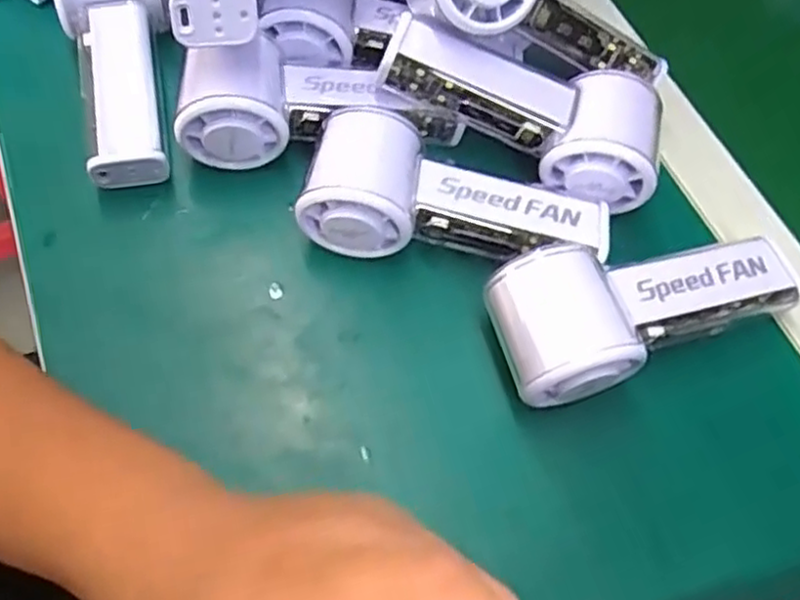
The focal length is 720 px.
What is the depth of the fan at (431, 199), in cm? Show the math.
Edge pixels: (294, 205), (607, 207)
Physical size: about 15.8 cm
Size in the image = sqrt((607 - 294)^2 + (207 - 205)^2) = 313 px
Depth = focal length * physical size / size in the image = 720 * 15.8 / 313 = 36.3 cm
